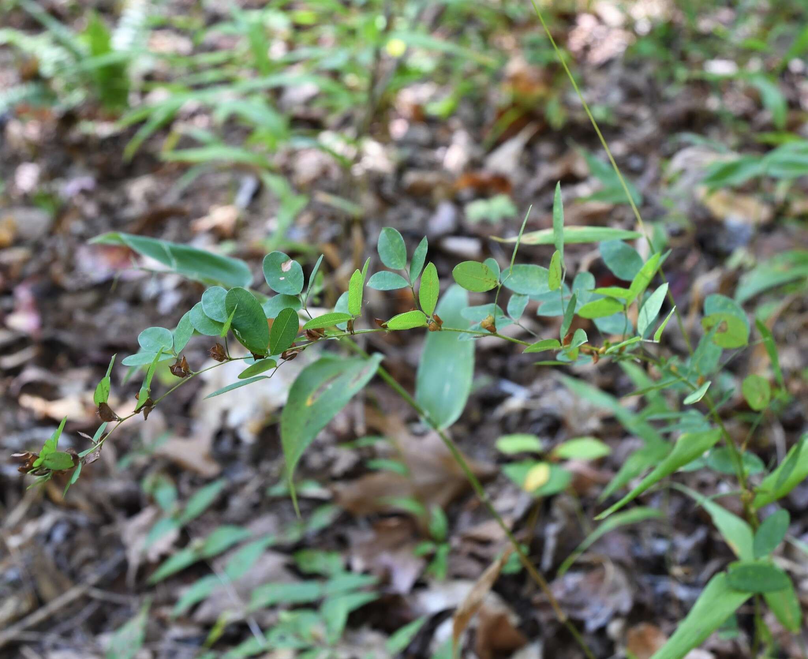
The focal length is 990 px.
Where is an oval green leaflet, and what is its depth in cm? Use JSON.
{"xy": [474, 276], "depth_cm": 27.0}
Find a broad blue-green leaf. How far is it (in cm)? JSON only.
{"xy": [183, 259], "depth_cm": 34.3}
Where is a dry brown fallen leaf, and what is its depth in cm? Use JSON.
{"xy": [477, 597], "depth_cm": 37.5}
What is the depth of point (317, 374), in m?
0.314
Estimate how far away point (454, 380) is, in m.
0.365
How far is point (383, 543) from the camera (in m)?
0.499
